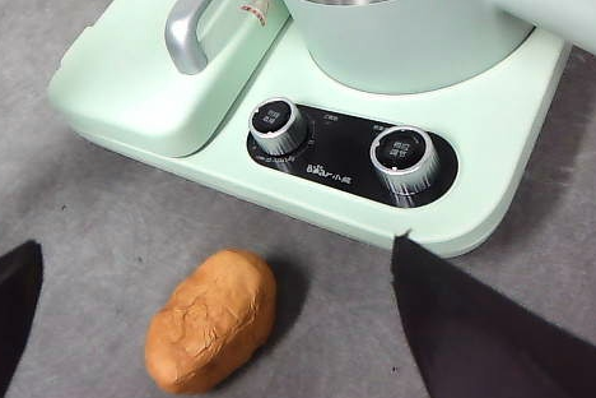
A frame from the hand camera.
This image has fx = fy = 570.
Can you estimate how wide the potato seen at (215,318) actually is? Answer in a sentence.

The true width of the potato seen at (215,318) is 2.3 in.

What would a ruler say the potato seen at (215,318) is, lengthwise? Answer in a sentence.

Along its longest axis, the potato seen at (215,318) measures 3.6 in.

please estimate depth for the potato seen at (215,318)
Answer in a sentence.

In camera coordinates, the potato seen at (215,318) has a depth of 13.1 in.

